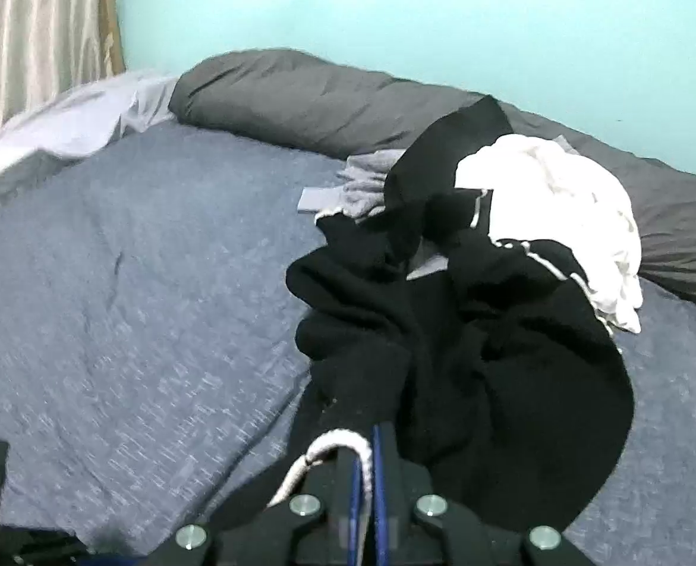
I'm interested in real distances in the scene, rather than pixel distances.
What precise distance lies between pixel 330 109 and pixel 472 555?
827 mm

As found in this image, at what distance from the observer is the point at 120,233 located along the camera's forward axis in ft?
1.744

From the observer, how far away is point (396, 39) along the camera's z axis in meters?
0.885

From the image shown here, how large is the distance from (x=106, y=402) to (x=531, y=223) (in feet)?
1.824

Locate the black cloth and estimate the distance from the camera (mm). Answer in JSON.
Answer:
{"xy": [456, 348], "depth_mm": 298}

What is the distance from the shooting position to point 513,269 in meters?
0.380

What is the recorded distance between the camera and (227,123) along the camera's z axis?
876 millimetres

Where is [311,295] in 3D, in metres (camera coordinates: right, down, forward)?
(-0.037, 0.012, 0.368)

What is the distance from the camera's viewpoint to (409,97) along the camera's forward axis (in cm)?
74.4

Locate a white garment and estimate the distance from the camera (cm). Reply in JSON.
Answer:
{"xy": [573, 200], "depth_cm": 45.9}

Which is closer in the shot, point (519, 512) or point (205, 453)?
point (519, 512)

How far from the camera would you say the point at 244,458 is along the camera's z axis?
28.1 cm

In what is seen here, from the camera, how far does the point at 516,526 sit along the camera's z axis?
0.703ft

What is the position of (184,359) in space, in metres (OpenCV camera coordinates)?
(-0.175, 0.076, 0.354)

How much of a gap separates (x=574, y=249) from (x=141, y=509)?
57.6 cm

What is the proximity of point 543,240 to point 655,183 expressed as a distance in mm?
462

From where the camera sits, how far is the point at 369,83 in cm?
79.4

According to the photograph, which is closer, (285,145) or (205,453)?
(205,453)

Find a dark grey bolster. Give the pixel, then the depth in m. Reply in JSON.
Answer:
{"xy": [306, 92], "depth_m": 0.787}

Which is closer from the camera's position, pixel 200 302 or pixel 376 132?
pixel 200 302
